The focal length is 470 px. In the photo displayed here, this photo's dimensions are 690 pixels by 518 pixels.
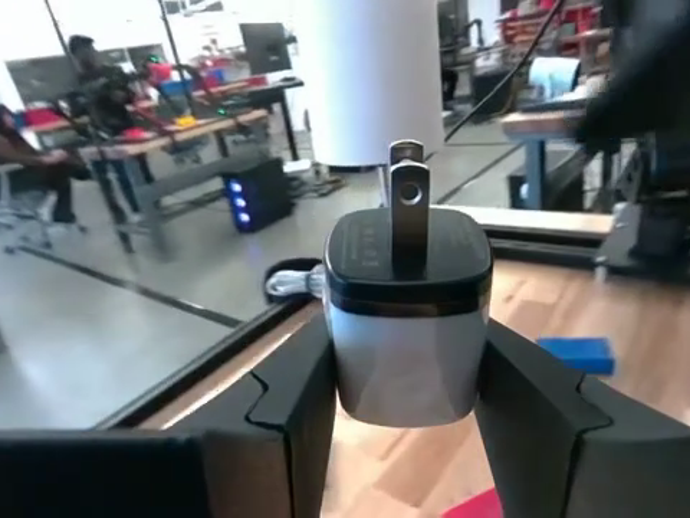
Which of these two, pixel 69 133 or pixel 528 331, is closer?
pixel 528 331

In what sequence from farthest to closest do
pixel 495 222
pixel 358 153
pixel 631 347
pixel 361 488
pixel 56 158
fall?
1. pixel 56 158
2. pixel 495 222
3. pixel 358 153
4. pixel 631 347
5. pixel 361 488

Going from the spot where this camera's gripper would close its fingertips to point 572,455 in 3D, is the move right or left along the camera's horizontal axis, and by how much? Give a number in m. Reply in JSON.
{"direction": "right", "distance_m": 0.017}

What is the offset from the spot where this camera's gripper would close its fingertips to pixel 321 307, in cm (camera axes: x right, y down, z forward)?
(-4.3, 4.1, 48.3)

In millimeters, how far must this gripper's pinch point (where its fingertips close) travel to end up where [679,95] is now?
161

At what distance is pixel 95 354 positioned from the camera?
244.0cm

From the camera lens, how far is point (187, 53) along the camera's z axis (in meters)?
4.000

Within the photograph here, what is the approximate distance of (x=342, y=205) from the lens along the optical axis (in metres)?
4.090

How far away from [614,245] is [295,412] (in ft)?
1.929

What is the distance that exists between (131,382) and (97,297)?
1.264m

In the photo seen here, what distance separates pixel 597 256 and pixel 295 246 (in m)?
2.917

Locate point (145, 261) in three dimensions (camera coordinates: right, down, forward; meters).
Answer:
(-1.545, 0.017, 3.662)

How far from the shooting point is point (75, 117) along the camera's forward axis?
11.588 ft

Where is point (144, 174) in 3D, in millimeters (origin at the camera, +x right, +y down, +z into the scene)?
(-1457, -612, 3432)

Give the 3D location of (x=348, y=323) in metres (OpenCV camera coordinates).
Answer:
(0.001, 0.011, 0.080)

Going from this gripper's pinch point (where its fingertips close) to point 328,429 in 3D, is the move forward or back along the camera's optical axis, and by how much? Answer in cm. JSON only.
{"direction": "back", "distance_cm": 1.9}

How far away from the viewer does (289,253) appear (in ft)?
10.772

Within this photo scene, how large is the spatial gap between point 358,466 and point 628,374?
0.795 ft

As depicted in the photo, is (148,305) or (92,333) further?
(148,305)

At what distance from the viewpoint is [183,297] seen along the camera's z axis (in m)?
2.924

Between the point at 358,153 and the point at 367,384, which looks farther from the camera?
the point at 358,153

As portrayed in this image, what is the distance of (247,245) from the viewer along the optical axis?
3581mm

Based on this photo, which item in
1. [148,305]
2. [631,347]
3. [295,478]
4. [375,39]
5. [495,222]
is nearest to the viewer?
[295,478]

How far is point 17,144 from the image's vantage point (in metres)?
3.751

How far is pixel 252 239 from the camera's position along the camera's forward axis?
3668mm

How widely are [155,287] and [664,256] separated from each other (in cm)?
310.5

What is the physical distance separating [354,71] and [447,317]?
0.444 metres
